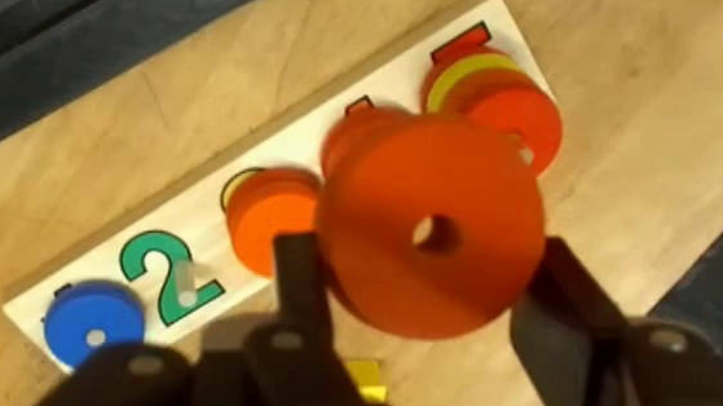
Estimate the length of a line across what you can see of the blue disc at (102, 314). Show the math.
Real size: about 3.7 cm
Edges: (45, 337), (140, 300)
Size in pixels = sqrt((140 - 45)^2 + (337 - 300)^2) = 102 px
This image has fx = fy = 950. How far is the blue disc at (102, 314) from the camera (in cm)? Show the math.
Depth = focal length * real size / size in pixels = 950 * 3.7 / 102 = 34.5 cm
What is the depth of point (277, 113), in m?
0.343
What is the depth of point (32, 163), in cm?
33.9
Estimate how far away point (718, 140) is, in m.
0.372
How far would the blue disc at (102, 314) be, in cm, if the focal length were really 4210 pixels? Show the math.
Depth = focal length * real size / size in pixels = 4210 * 3.7 / 102 = 152.7 cm
